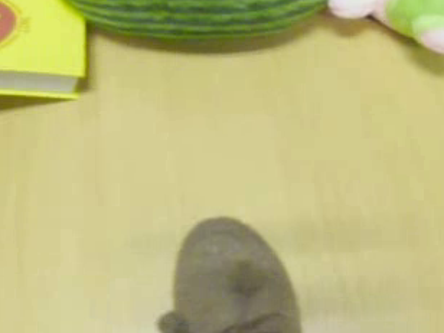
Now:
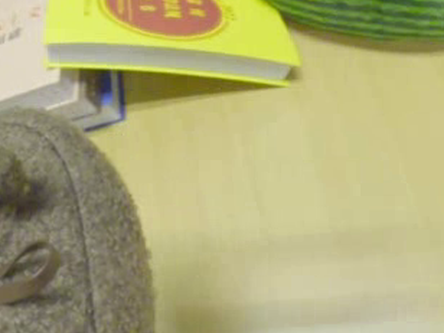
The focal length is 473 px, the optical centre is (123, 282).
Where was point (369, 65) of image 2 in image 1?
[174, 70]
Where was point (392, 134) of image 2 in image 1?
[174, 145]
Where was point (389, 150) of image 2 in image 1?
[165, 162]
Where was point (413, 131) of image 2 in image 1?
[199, 140]
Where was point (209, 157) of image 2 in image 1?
out of view
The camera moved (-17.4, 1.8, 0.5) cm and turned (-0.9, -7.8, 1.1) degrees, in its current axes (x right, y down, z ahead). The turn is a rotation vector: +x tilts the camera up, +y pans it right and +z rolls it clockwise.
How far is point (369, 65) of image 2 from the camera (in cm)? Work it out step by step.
Match in image 1: (174, 70)
Lens distortion: too large to triangulate
Depth ≈ 43.9 cm
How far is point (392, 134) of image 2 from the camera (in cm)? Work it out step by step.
Match in image 1: (174, 145)
Lens distortion: too large to triangulate
Depth ≈ 40.6 cm
